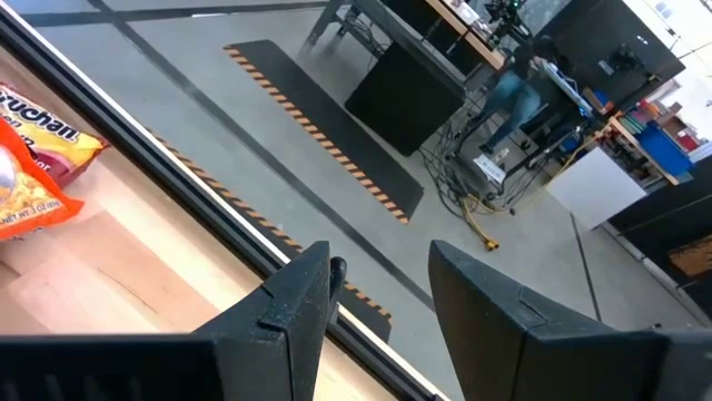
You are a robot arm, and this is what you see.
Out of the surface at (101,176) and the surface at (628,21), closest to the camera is the surface at (101,176).
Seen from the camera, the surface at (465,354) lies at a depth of 0.3 feet.
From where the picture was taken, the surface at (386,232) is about 6.6 feet away.
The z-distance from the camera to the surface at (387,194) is 7.4 feet.
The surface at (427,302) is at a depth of 6.1 feet.
